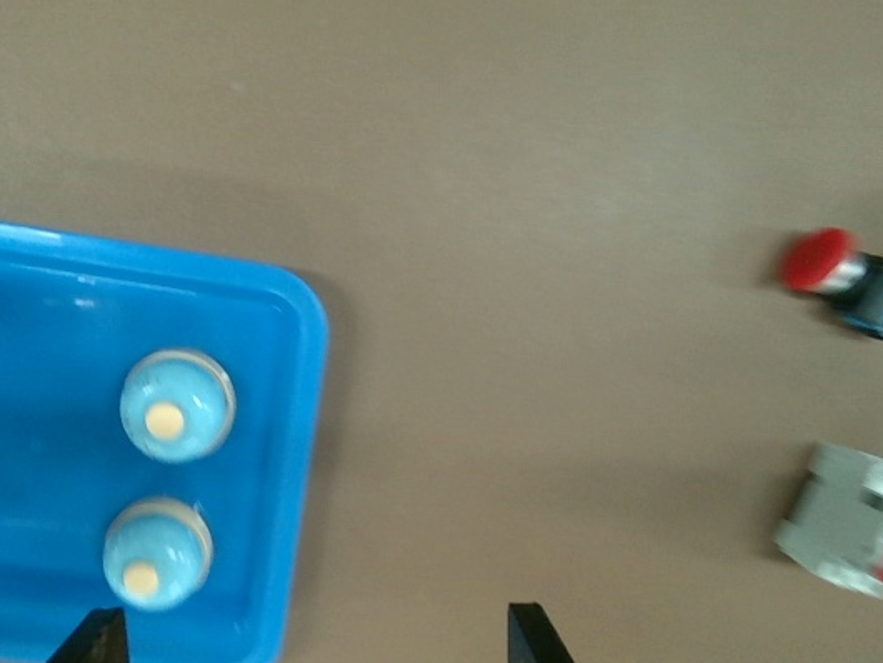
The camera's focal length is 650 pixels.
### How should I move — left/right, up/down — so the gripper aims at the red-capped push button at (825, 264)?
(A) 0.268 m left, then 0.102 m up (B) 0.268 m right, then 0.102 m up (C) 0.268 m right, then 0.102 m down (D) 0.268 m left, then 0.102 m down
B

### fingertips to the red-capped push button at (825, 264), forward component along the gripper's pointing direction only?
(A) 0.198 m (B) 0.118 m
A

